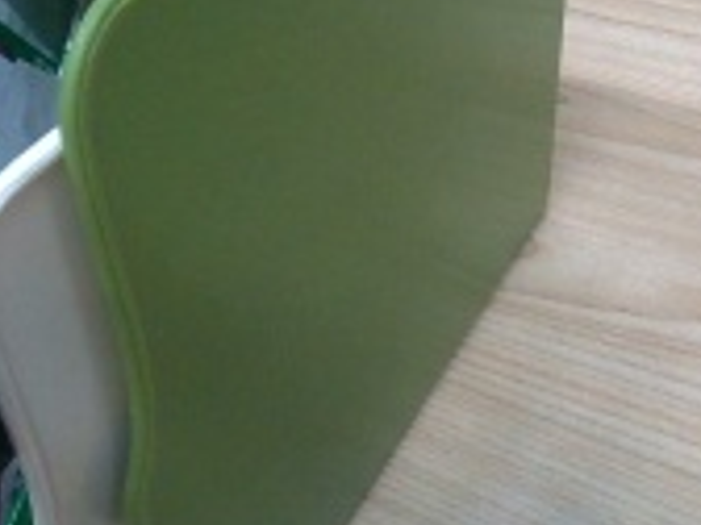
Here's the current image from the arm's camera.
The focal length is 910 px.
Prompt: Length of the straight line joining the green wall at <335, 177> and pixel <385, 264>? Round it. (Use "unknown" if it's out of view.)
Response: ~3 cm

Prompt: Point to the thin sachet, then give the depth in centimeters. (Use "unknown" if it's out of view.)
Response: unknown

